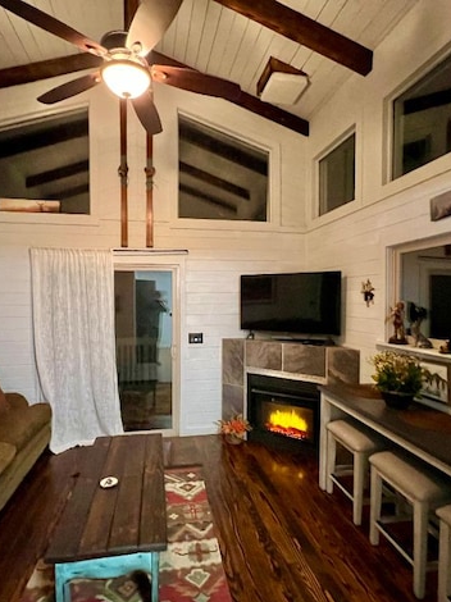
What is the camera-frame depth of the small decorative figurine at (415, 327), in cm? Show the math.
Edges: (415, 303), (420, 347)
Physical size across the view ≈ 34.2 cm
Size in the image = √((420 − 415)² + (347 − 303)²) = 44 px
Focal length ≈ 350 px
Distance from the camera = focal length × physical size / size in the image = 350 × 34.2 / 44 = 272.0 cm
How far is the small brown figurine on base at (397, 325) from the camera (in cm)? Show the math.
Edges: (396, 302), (397, 344)
Physical size across the view ≈ 33.5 cm
Size in the image = √((397 − 396)² + (344 − 302)²) = 42 px
Distance from the camera = focal length × physical size / size in the image = 350 × 33.5 / 42 = 279.2 cm
